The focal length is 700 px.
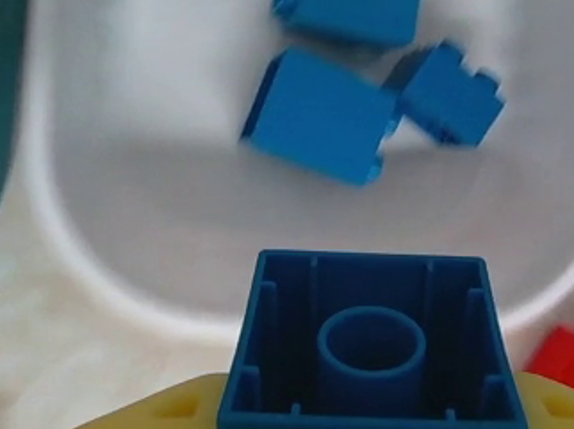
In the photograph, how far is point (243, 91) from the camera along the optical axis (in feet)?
0.79

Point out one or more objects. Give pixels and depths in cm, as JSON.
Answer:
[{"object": "blue brick", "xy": [373, 346], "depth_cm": 8.9}]

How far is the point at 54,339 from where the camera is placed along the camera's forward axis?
0.799 feet

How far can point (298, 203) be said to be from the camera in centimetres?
24.8

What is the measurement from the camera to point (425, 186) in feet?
0.83

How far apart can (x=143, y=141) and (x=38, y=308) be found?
0.07 m

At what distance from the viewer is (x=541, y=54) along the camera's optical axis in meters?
0.23

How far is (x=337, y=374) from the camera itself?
80 mm

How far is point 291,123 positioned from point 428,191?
6.8cm

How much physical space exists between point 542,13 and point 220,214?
0.13 meters

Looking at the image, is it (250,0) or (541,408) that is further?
(250,0)

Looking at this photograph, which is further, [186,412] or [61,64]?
[61,64]

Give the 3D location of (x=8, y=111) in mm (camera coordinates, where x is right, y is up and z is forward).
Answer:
(-65, 25, 170)

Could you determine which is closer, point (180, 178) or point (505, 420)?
point (505, 420)

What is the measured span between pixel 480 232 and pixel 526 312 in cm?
5.6

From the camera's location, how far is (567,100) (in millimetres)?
219

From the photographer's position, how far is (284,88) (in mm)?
212

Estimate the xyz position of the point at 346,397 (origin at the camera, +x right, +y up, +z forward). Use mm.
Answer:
(7, -21, 81)
